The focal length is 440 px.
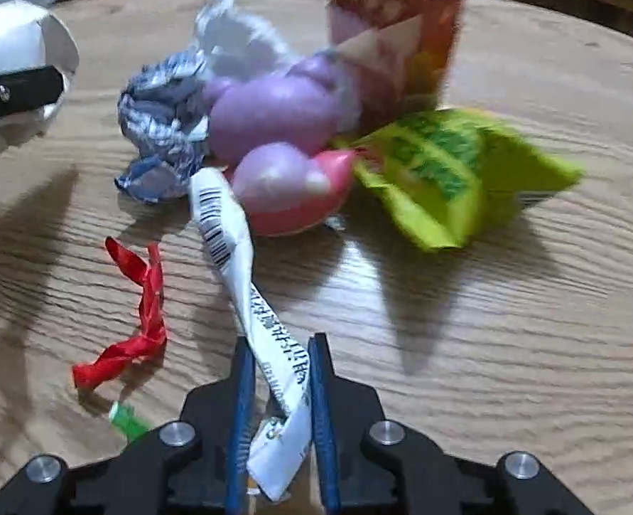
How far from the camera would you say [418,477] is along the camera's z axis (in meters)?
0.07

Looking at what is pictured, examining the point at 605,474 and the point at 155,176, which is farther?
the point at 155,176

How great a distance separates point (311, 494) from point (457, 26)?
17.7 centimetres

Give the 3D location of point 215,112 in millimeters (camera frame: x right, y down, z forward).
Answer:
(-39, -57, 160)

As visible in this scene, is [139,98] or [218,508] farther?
[139,98]

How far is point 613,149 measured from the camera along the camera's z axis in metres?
0.21

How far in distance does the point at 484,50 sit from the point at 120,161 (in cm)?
24.5

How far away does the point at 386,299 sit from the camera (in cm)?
16.8

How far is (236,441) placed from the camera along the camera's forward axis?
77mm

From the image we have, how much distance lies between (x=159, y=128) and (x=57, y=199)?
80 mm

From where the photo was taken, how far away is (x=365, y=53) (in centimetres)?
17.0

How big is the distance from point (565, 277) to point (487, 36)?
0.19 m

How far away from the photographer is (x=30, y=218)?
200mm

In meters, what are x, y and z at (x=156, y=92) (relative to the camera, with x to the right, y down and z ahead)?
(-0.073, -0.077, 0.182)

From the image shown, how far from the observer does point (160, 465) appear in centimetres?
6.6

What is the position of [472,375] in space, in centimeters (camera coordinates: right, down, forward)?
(5.8, 4.4, 15.0)

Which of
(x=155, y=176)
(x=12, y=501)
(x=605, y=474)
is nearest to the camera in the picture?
(x=12, y=501)

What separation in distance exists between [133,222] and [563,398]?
0.666 ft

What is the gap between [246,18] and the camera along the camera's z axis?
185mm

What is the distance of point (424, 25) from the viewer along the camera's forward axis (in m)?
0.14

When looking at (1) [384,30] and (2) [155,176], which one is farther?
(2) [155,176]

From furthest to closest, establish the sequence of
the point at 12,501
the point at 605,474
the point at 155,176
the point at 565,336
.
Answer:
the point at 155,176 → the point at 565,336 → the point at 605,474 → the point at 12,501

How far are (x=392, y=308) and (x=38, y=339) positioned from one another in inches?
6.04
